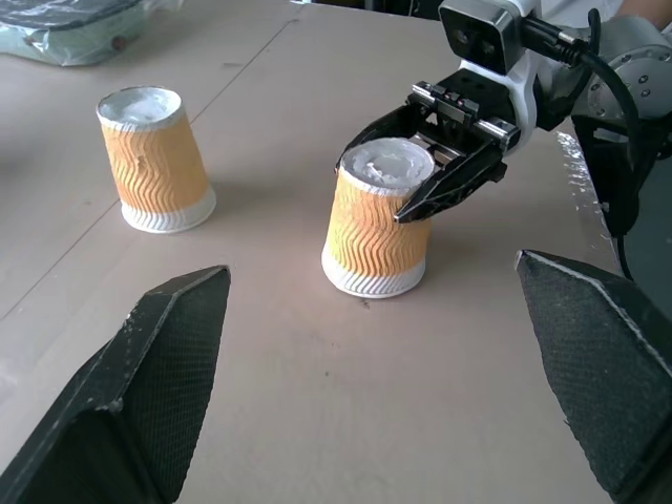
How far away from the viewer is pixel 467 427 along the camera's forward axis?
8.63 inches

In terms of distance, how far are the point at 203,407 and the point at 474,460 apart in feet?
0.576

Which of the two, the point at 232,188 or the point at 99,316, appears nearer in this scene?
the point at 99,316

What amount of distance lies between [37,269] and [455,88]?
29.7 centimetres

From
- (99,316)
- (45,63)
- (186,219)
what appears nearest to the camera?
(99,316)

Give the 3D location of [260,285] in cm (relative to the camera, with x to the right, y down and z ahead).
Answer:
(-4.9, 2.1, 27.6)

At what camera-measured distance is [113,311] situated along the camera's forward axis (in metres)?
0.254

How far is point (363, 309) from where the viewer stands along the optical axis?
0.268m

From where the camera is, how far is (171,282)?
3.32 inches

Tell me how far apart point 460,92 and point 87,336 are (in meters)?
0.269

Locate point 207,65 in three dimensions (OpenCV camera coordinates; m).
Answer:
(-0.153, -0.226, 0.498)

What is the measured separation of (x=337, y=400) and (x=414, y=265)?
100 millimetres

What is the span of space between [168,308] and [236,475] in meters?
0.160

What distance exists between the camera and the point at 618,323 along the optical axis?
65mm

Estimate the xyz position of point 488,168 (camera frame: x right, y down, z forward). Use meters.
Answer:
(0.093, -0.051, 0.250)

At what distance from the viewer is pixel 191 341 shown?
0.077 m

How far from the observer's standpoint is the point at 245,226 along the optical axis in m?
0.314

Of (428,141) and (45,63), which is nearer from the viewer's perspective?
(428,141)

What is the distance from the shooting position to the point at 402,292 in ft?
0.912

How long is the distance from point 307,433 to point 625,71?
321 mm

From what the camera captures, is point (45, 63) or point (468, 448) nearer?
point (468, 448)

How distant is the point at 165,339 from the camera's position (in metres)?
0.068

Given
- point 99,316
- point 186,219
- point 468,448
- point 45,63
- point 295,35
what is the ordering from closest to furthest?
point 468,448 < point 99,316 < point 186,219 < point 45,63 < point 295,35
